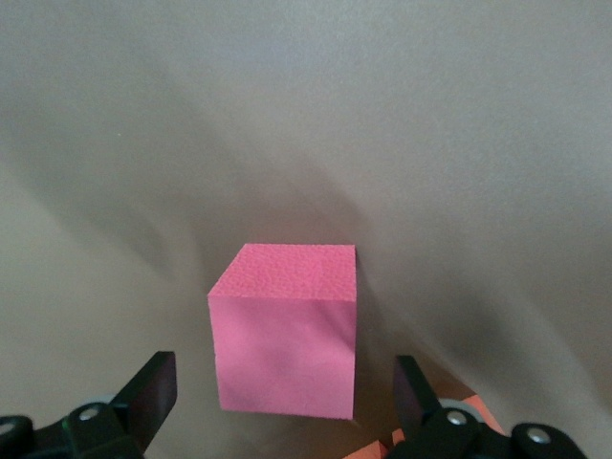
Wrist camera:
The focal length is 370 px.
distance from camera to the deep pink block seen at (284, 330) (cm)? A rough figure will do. roughly 15 cm
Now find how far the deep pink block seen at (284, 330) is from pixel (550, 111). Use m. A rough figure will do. roughly 0.15 m
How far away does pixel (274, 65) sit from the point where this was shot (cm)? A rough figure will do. roughly 17 cm
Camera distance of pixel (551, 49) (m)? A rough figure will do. roughly 0.16 m
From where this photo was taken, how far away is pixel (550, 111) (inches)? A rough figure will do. roughly 7 in
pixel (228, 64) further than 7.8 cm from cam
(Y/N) Y
